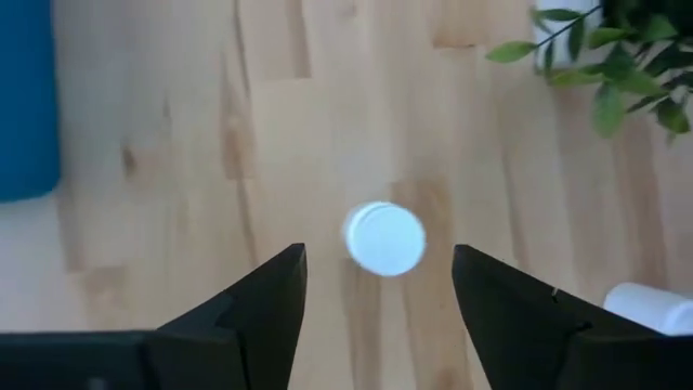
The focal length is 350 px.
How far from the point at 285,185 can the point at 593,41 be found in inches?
7.99

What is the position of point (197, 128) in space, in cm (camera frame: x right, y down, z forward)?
(-10.4, -4.8, 23.8)

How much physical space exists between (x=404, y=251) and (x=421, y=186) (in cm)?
8.7

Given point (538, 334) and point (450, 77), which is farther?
point (450, 77)

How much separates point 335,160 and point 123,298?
6.63 inches

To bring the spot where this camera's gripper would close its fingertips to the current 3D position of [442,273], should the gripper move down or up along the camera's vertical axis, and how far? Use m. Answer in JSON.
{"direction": "down", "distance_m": 0.036}

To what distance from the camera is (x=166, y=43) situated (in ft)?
0.775

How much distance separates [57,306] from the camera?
22.5cm

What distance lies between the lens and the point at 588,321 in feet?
0.200

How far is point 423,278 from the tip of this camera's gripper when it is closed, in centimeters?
15.9

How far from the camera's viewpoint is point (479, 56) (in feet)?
0.870

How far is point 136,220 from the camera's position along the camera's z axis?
0.232 metres

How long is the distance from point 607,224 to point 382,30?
9.15 inches

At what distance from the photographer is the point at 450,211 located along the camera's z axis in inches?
10.25

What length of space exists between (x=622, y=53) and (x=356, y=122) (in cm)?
15.9

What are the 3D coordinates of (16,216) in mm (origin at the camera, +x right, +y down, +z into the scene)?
(-213, 11, 223)

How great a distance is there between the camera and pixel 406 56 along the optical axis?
0.846 feet

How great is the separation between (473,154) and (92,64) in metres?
0.272

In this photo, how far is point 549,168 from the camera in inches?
10.67

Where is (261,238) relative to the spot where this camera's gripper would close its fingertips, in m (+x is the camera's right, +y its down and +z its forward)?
(-0.071, 0.009, 0.133)

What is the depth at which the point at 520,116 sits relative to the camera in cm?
26.9

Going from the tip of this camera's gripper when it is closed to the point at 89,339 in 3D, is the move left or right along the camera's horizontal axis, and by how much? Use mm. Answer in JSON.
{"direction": "left", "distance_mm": 36}

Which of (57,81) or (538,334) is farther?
(57,81)

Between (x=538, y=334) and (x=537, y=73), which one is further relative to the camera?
(x=537, y=73)

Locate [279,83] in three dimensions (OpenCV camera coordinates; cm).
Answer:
(-4.9, -8.0, 24.6)
